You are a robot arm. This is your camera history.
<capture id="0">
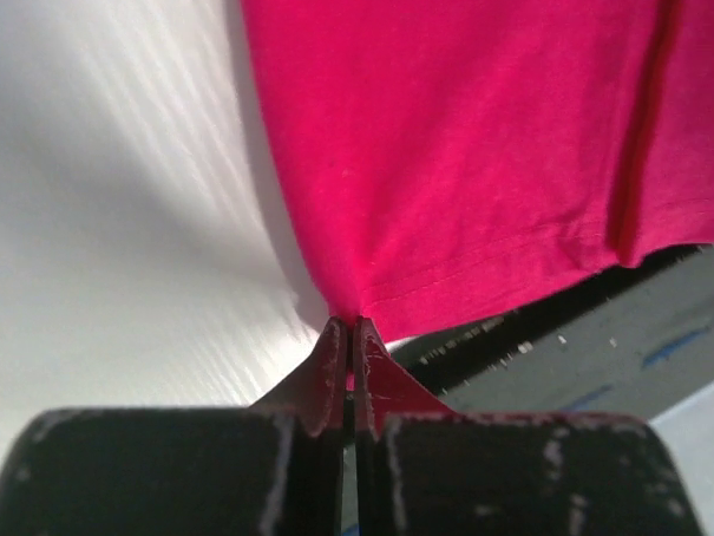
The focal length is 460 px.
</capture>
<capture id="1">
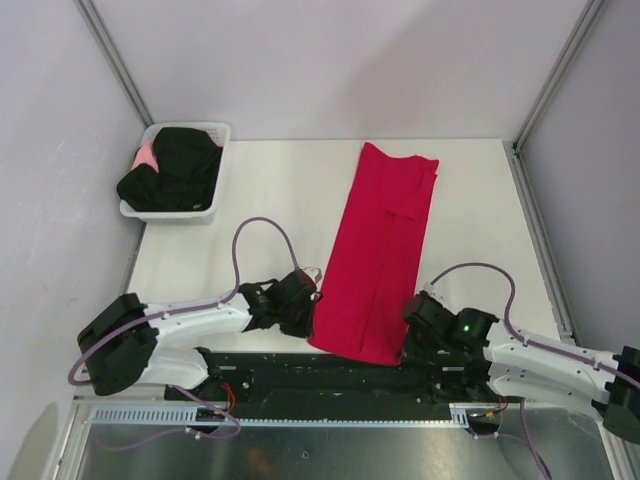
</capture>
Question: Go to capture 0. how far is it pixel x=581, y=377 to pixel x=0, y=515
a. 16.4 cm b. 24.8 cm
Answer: b

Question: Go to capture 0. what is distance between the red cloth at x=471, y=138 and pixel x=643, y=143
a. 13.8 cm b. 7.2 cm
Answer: b

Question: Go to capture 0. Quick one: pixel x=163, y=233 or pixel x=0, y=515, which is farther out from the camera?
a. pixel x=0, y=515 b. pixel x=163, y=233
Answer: b

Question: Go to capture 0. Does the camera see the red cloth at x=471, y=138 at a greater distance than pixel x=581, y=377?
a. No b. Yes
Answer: a

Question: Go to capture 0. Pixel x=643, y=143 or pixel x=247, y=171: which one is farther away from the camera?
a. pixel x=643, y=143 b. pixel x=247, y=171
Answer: a

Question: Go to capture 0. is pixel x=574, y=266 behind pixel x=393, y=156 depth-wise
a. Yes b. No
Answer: a

